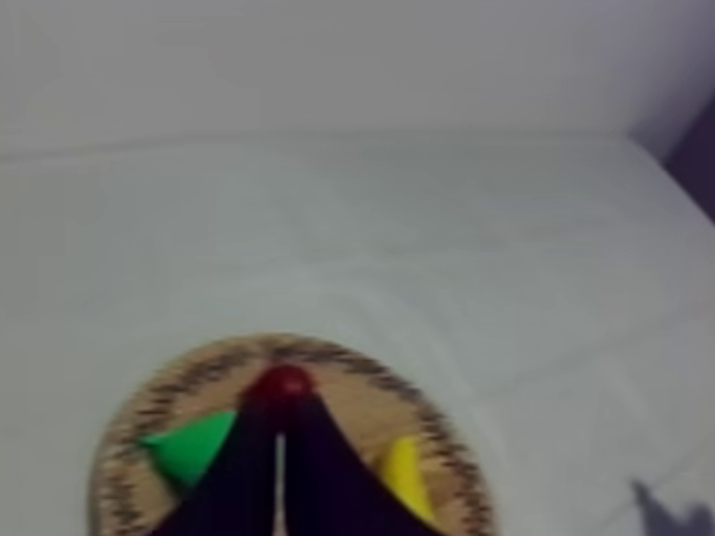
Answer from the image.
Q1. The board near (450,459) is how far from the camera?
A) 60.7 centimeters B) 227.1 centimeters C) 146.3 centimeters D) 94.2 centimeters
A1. A)

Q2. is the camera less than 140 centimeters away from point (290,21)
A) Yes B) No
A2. A)

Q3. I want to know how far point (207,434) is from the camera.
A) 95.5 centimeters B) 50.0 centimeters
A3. B)

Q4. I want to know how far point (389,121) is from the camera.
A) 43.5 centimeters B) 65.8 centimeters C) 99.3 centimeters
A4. C)

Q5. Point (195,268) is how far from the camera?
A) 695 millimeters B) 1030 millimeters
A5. A)

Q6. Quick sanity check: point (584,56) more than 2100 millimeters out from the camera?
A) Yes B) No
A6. B)

